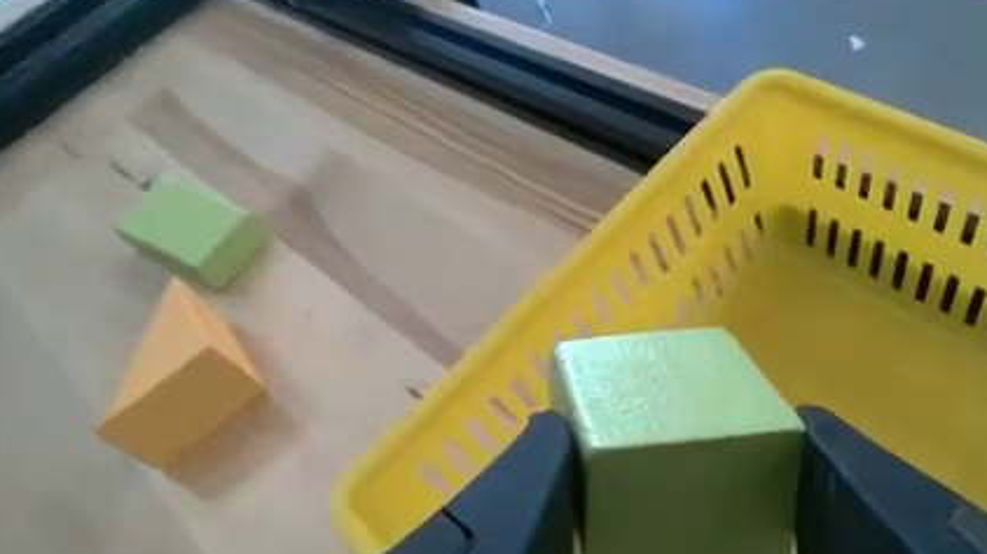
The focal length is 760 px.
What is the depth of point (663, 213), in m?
0.19
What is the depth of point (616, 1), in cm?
192.0
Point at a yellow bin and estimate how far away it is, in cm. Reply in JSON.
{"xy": [957, 293], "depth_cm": 19.8}
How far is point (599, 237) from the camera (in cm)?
18.1
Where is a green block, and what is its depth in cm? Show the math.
Pixel: (688, 426)
Edges: (586, 482), (801, 449)
Size in the image = √((801 − 586)² + (482 − 449)²) = 218 px
Real size ≈ 2.7 cm
Depth = focal length × real size ÷ size in the image = 760 × 2.7 ÷ 218 = 9.4 cm
